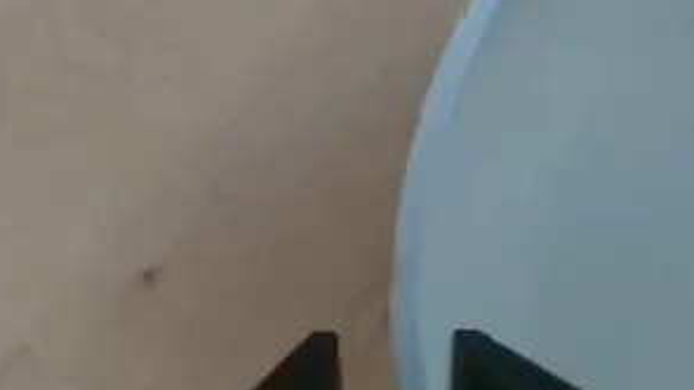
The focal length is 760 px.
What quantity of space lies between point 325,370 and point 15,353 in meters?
0.078

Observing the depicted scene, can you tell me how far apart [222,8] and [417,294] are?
0.243 ft

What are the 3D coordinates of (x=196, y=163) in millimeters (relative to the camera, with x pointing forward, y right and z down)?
(146, -29, -6)

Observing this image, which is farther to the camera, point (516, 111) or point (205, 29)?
point (205, 29)

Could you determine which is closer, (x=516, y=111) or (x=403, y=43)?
(x=516, y=111)

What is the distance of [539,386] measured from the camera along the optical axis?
85 millimetres

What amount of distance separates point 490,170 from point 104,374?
81 mm

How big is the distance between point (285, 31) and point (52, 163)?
5.1 centimetres

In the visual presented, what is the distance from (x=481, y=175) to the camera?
0.121 meters

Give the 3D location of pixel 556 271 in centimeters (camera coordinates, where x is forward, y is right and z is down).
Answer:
(13.3, 3.6, 1.3)

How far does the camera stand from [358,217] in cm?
15.0

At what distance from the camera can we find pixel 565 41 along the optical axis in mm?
122

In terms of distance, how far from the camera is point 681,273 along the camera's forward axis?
0.139 m

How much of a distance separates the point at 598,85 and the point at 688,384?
5.7 cm

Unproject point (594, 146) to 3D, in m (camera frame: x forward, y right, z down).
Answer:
(0.132, 0.042, -0.008)

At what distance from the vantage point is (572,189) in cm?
13.2

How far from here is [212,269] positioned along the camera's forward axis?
146mm

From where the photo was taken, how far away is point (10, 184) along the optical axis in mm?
141

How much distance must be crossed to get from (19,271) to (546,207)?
97 millimetres

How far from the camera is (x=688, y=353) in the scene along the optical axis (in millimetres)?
139

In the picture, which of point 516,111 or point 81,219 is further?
point 81,219
